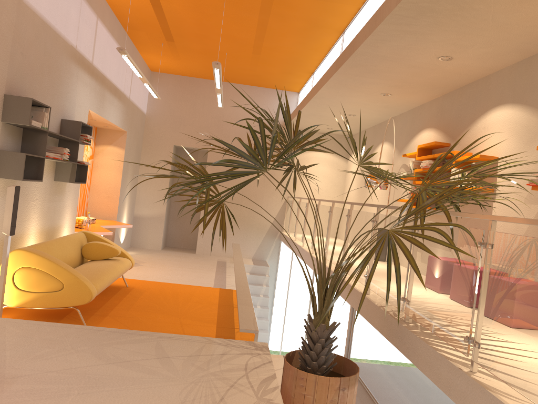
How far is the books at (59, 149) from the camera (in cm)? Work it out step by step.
Edge pixels: (46, 148), (69, 151)
Real size: about 27.7 cm
Apparent size = sqrt((69 - 46)^2 + (151 - 148)^2) = 23 px
Focal length: about 470 px
Distance = focal length * real size / apparent size = 470 * 27.7 / 23 = 566.0 cm
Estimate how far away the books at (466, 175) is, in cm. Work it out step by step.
Edge pixels: (457, 169), (476, 169)
Real size: about 22.2 cm
Apparent size = 476 - 457 = 19 px
Distance = focal length * real size / apparent size = 470 * 22.2 / 19 = 549.2 cm
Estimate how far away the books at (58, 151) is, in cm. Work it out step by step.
Edge pixels: (46, 151), (68, 151)
Real size: about 26.5 cm
Apparent size = 68 - 46 = 22 px
Distance = focal length * real size / apparent size = 470 * 26.5 / 22 = 566.1 cm
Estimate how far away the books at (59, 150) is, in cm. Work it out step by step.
Edge pixels: (46, 148), (69, 151)
Real size: about 27.3 cm
Apparent size = sqrt((69 - 46)^2 + (151 - 148)^2) = 23 px
Distance = focal length * real size / apparent size = 470 * 27.3 / 23 = 557.9 cm
